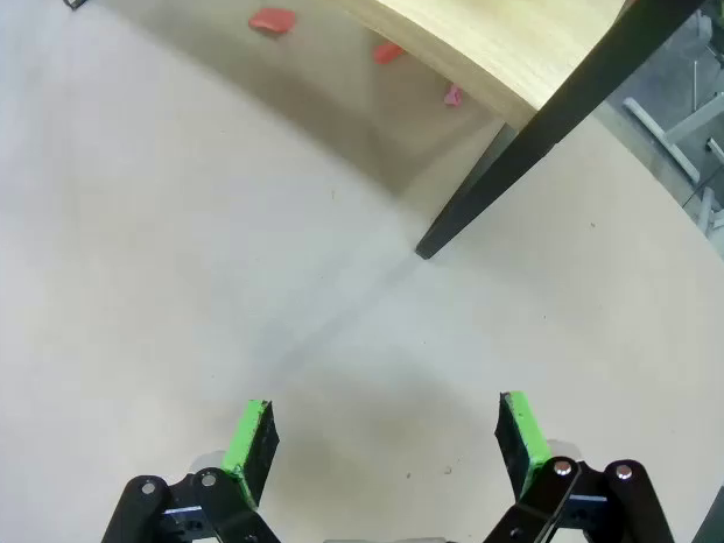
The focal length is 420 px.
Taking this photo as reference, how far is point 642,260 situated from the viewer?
0.964 ft

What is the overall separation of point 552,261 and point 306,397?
0.635 feet

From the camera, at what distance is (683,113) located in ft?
4.821

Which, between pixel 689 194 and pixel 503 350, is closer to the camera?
pixel 503 350

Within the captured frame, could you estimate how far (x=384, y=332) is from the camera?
0.853ft

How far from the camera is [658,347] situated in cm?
28.2

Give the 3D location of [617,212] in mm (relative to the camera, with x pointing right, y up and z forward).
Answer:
(208, 49, 298)

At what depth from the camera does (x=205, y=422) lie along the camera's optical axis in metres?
0.237

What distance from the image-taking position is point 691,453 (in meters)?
0.271

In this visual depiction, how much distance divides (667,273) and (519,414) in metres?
0.280

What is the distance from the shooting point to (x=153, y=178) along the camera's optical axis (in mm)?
260

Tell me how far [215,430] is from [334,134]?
0.688 feet

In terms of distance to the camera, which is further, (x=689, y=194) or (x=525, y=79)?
(x=689, y=194)

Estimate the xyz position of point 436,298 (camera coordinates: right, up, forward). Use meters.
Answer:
(0.048, -0.018, 0.268)

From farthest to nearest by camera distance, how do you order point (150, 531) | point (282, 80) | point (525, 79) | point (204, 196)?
point (282, 80), point (204, 196), point (525, 79), point (150, 531)

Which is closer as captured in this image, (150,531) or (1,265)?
(150,531)

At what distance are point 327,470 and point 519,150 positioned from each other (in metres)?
0.211

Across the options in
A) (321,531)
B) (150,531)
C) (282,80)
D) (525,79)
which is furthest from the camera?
(282,80)

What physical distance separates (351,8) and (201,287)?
189 mm

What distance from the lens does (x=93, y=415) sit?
0.746 feet

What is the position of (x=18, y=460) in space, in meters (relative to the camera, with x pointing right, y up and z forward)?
(-0.252, -0.137, 0.210)

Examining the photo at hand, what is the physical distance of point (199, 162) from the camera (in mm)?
266

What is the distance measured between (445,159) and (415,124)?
34mm
